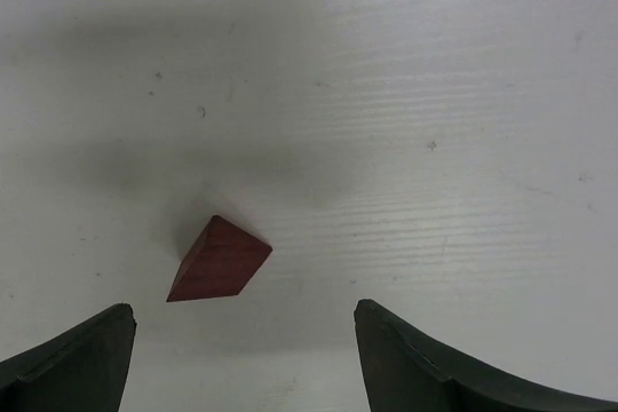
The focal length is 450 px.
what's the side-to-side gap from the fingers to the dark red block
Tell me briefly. Should be 1.1 cm left.
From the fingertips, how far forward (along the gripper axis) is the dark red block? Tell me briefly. The dark red block: 3.1 cm.
